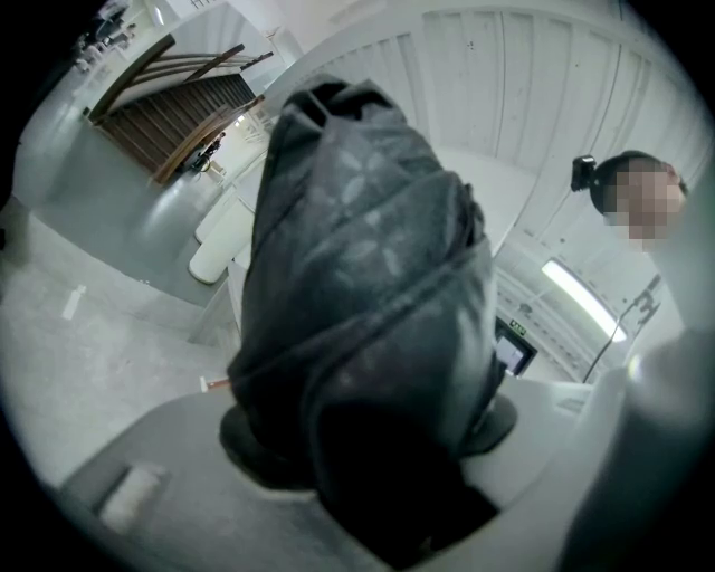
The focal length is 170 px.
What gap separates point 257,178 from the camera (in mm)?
2475

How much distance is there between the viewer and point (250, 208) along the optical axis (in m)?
1.065

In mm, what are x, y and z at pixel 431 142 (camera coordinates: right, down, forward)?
(695, -1459, 1322)

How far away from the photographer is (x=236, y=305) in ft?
2.236

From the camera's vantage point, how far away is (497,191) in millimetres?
970

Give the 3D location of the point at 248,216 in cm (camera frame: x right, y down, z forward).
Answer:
(-87.8, -54.3, 109.6)

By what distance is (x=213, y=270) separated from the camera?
3.633 ft

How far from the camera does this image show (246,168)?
3.140m

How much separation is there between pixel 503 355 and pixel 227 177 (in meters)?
7.440

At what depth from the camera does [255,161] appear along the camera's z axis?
3089 mm

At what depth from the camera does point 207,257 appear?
103.9 centimetres

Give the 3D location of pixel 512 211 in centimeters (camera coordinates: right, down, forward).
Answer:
(103.9, -52.2, 88.6)

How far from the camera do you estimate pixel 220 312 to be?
952 mm

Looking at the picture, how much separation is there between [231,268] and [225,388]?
2.213ft
